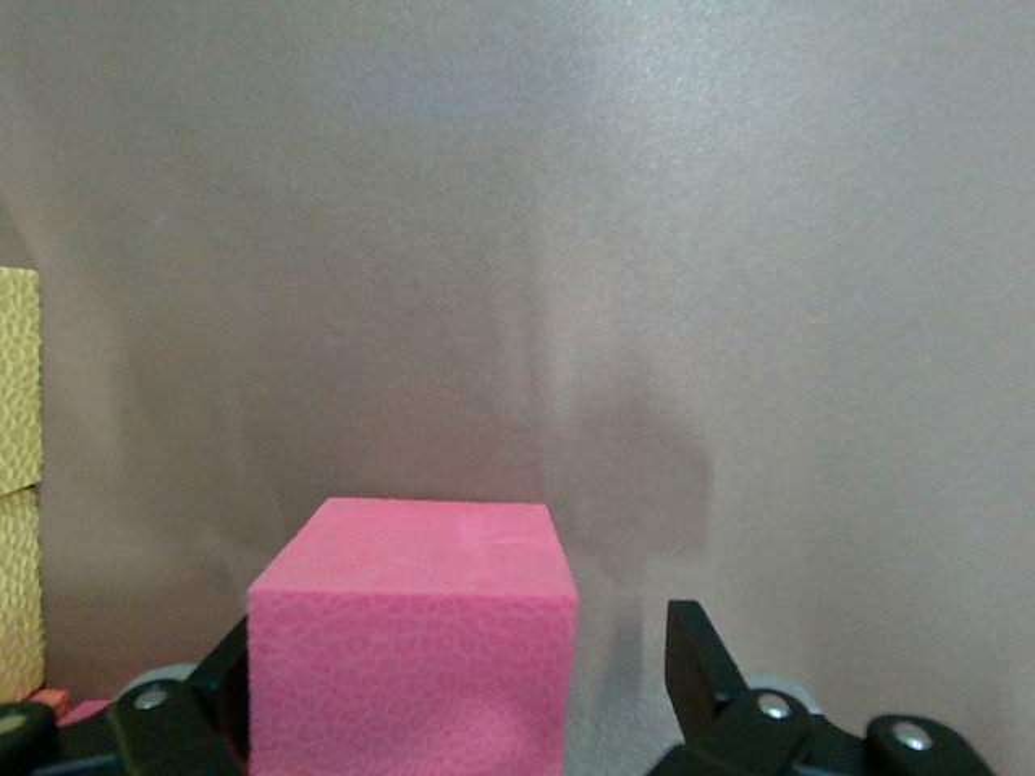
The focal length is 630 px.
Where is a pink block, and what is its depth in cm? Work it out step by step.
Position in the image: (411, 623)
Endpoints: (249, 637), (573, 637)
Size in pixels = 573 - 249 = 324 px
Physical size ~ 5.8 cm
Distance = focal length * physical size / size in pixels = 630 * 5.8 / 324 = 11.3 cm
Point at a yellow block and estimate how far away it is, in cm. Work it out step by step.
Position in the image: (20, 283)
Endpoints: (21, 270), (21, 489)
Size in pixels = 489 - 270 = 219 px
Physical size ~ 5.8 cm
Distance = focal length * physical size / size in pixels = 630 * 5.8 / 219 = 16.7 cm
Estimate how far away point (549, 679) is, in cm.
11.5
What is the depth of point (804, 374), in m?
0.166
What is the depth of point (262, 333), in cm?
16.9
